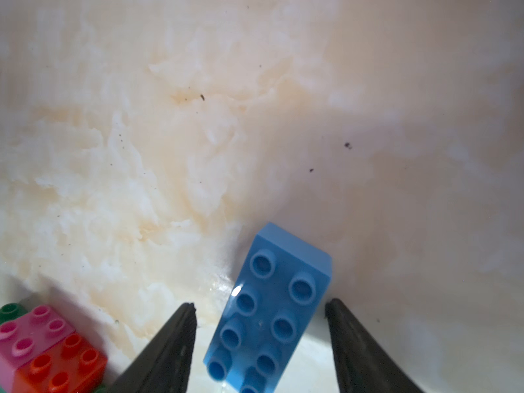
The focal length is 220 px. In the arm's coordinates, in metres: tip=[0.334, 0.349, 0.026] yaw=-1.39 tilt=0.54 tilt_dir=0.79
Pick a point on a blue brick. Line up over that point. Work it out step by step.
Blue brick: pixel (268, 313)
Going straight down, the gripper lands at: (263, 316)
Gap right in the picture ≈ 0.004 m
Gap up in the picture ≈ 0.006 m
Picture right, in the arm's axes = (cos(yaw), sin(yaw)) = (cos(-1.39), sin(-1.39)) = (0.180, -0.984)
Picture up, in the arm's axes = (-sin(yaw), cos(yaw)) = (0.984, 0.180)
Move = gap right × picture right + gap up × picture up = 0.004 × (0.180, -0.984) + 0.006 × (0.984, 0.180) = (0.007, -0.003) m
New position = tip + move = (0.334, 0.349) + (0.007, -0.003) = (0.341, 0.346) m
Length of the move = √(0.007² + (-0.003)²) = 0.008 m
Already lined up (within 0.02 m)? 0.008 < 0.02, so yes
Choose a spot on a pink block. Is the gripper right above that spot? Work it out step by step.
Pink block: pixel (32, 343)
Going straight down, the gripper lands at: (263, 316)
Gap right in the picture ≈ -0.144 m
Gap up in the picture ≈ -0.038 m
Picture right, in the arm's axes = (cos(yaw), sin(yaw)) = (cos(-1.39), sin(-1.39)) = (0.180, -0.984)
Picture up, in the arm's axes = (-sin(yaw), cos(yaw)) = (0.984, 0.180)
Move = gap right × picture right + gap up × picture up = -0.144 × (0.180, -0.984) + (-0.038) × (0.984, 0.180) = (-0.063, 0.135) m
New position = tip + move = (0.334, 0.349) + (-0.063, 0.135) = (0.271, 0.484) m
Length of the move = √((-0.063)² + 0.135²) = 0.149 m
Lined up (within 0.02 m)? 0.149 ≥ 0.02, so no
